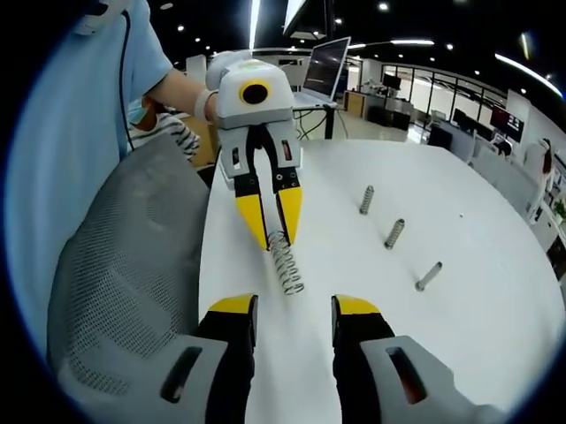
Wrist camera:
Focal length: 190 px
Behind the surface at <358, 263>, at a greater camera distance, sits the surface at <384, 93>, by 138.6 in.
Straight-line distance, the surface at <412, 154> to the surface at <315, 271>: 26.6 in.
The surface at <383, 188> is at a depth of 16.1 in.
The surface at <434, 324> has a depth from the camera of 6.6 in.
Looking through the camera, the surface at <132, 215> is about 7.4 in away.
